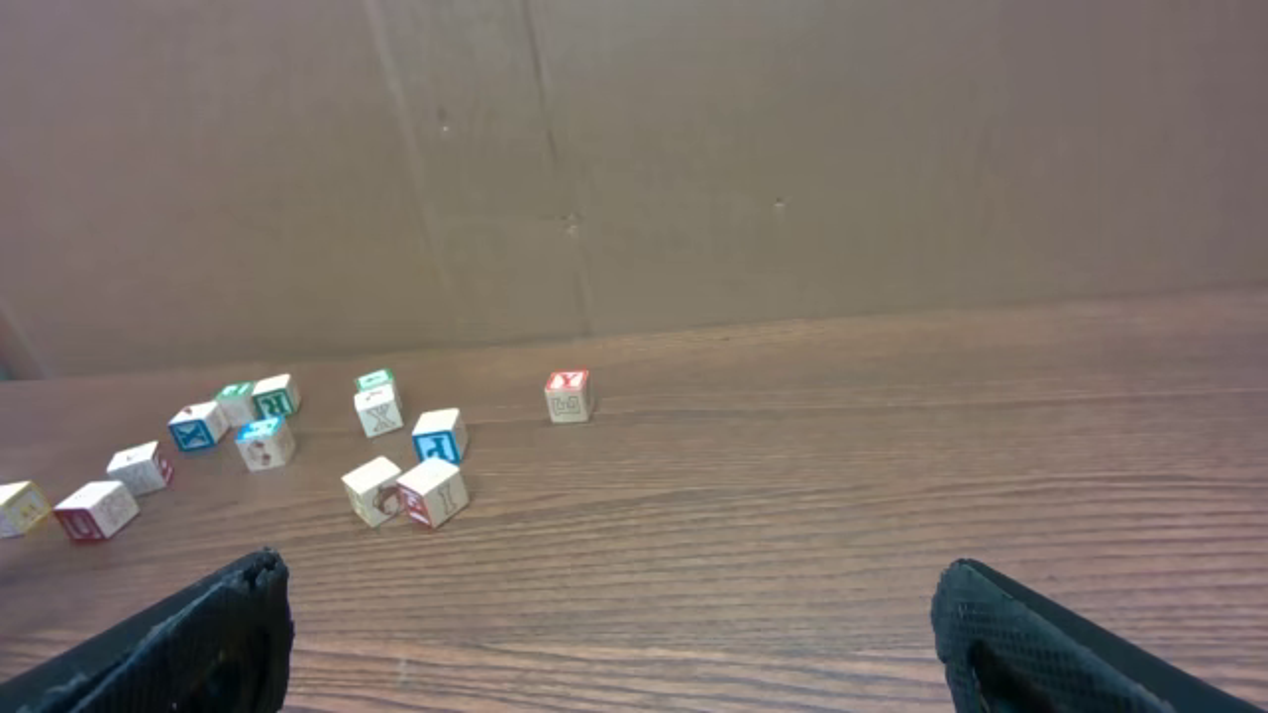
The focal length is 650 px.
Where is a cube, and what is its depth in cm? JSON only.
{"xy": [94, 513], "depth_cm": 45.2}
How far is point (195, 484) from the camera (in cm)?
51.4
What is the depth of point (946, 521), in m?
0.353
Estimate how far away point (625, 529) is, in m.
0.388
